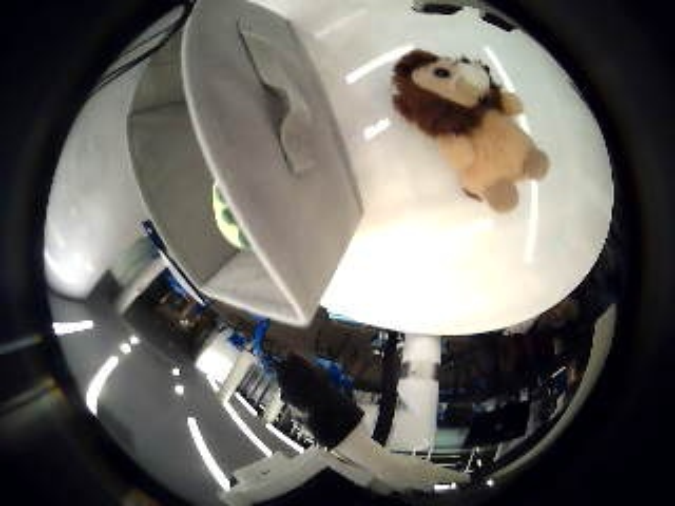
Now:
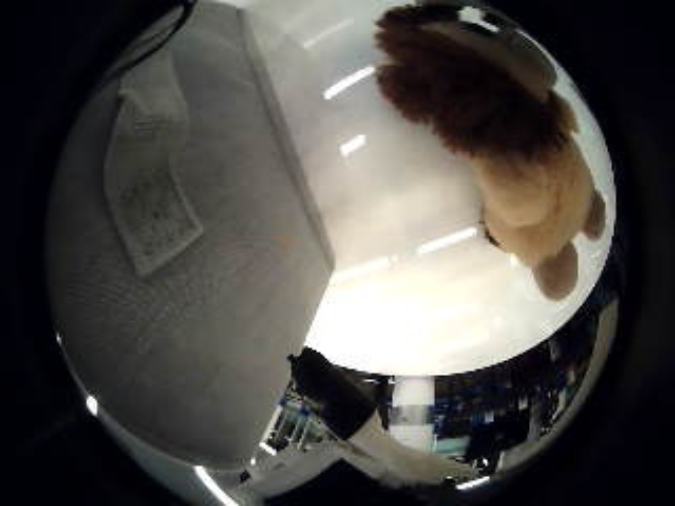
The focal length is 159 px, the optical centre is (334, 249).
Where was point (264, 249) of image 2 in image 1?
[332, 186]
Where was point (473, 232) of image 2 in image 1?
[456, 190]
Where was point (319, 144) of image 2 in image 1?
[357, 134]
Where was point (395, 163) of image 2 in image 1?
[402, 146]
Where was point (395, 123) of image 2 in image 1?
[402, 123]
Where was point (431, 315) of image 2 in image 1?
[433, 259]
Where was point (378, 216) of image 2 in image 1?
[393, 179]
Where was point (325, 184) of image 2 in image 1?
[360, 159]
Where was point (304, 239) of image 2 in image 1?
[348, 190]
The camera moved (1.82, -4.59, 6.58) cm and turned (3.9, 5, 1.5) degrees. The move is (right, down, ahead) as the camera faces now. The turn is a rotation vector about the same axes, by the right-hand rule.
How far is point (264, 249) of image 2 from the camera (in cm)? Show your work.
Match in image 1: (332, 186)
Lens distortion: small
Without the rotation = (332, 186) rotated by (-3.9, -5, -1.5) degrees = (317, 198)
Disparity in x = 317 - 264 = 53 px
Pixels from centre = 317 - 334 = -17 px
Depth = (focal length * move right - pixels from centre * move ahead) / disparity = (159 * 1.82 - (-17) * 6.58) / 53 = (289.38 - (-111.86)) / 53 = 401.24 / 53 = 7.6 cm
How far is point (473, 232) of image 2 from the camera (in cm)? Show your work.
Match in image 1: (456, 190)
Lens distortion: too large to triangulate
Depth: about 9.3 cm
